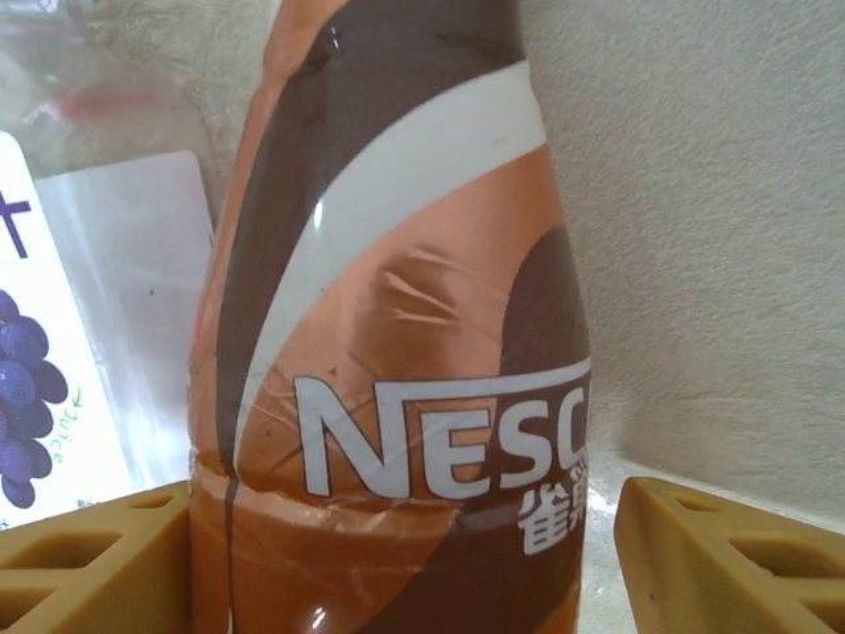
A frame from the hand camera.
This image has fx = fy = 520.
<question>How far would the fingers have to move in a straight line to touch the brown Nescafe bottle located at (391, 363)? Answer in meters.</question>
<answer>0.049 meters</answer>
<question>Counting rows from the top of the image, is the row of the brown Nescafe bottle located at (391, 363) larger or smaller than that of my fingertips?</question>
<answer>smaller</answer>
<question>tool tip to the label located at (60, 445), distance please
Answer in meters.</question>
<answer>0.065 meters</answer>
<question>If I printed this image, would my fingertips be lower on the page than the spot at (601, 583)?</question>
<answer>no</answer>
